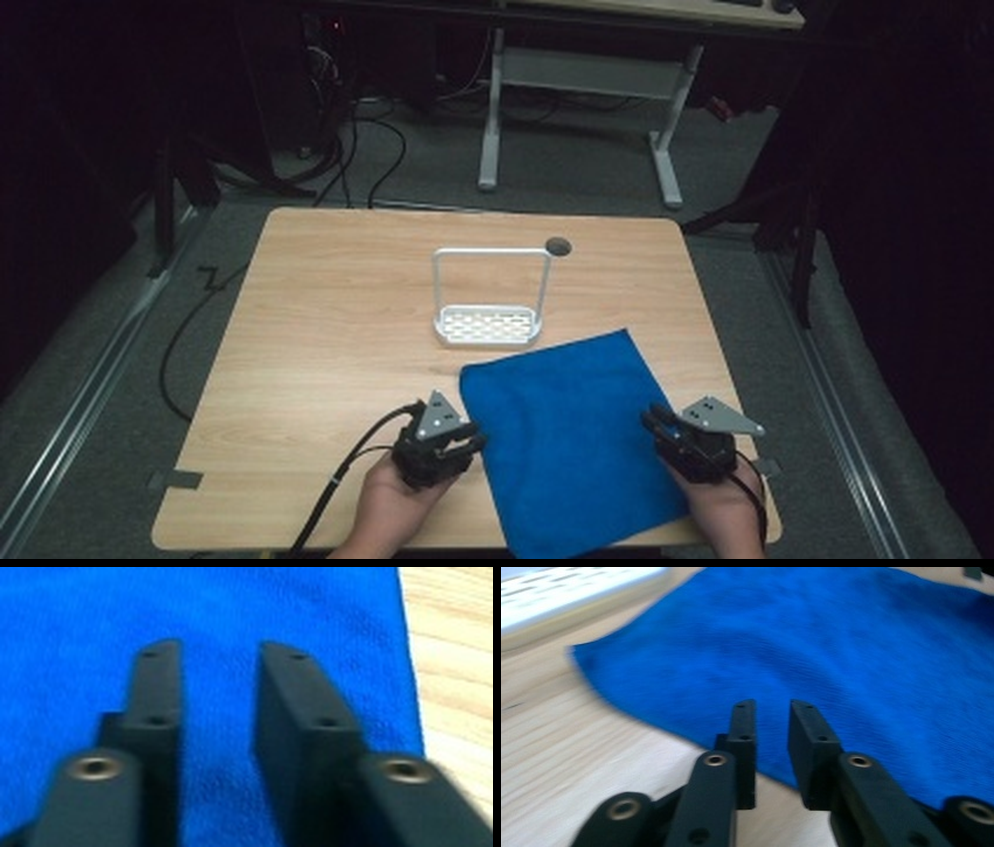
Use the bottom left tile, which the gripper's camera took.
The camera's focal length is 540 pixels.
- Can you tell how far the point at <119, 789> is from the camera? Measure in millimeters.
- Roughly 66 millimeters
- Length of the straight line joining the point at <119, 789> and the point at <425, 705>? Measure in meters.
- Roughly 0.137 meters
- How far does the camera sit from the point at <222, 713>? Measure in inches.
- Roughly 6.4 inches
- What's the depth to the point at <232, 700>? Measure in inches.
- Roughly 6.5 inches
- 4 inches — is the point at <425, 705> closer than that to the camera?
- No
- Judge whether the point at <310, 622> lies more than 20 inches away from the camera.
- No
